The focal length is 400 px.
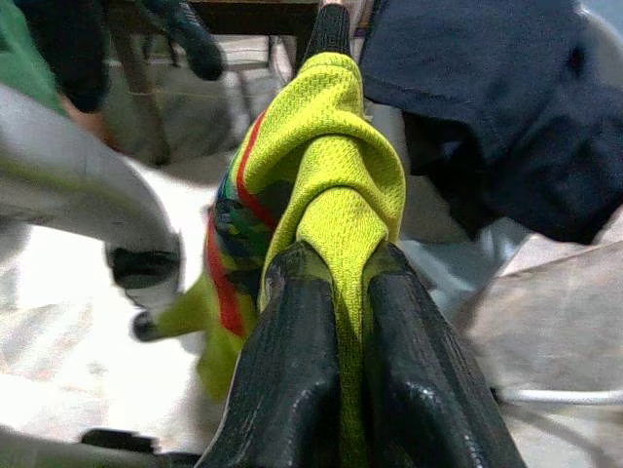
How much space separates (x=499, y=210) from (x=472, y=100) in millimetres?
125

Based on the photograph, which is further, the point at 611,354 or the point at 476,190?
the point at 611,354

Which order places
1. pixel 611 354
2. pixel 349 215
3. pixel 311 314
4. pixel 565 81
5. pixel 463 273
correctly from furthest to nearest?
pixel 611 354 > pixel 463 273 > pixel 565 81 > pixel 349 215 > pixel 311 314

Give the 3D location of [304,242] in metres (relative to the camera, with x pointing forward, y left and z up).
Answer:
(0.083, 0.001, -0.003)

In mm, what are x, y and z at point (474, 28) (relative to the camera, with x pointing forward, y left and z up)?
(385, -161, 198)

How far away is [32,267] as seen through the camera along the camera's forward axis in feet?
2.885

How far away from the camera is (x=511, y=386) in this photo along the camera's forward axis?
84.5 cm

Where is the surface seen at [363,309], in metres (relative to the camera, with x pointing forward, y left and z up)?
(0.073, -0.010, -0.015)

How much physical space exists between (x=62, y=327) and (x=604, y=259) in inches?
52.07

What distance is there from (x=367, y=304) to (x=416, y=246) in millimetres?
632

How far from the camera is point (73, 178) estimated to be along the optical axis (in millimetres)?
329

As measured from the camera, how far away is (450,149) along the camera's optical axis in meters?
0.388

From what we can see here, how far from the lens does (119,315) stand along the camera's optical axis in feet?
2.747

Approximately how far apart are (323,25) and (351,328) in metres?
0.096

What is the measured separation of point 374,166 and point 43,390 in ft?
2.947

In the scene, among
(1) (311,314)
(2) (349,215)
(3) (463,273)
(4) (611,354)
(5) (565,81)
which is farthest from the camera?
(4) (611,354)

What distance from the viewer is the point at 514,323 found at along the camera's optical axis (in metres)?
0.919

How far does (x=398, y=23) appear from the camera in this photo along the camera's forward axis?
1.359 ft

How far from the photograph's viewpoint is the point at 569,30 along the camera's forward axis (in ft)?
1.280

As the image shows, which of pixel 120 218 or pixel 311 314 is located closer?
pixel 311 314

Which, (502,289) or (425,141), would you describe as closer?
(425,141)

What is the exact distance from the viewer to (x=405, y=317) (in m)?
0.062

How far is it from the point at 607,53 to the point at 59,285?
41.73 inches
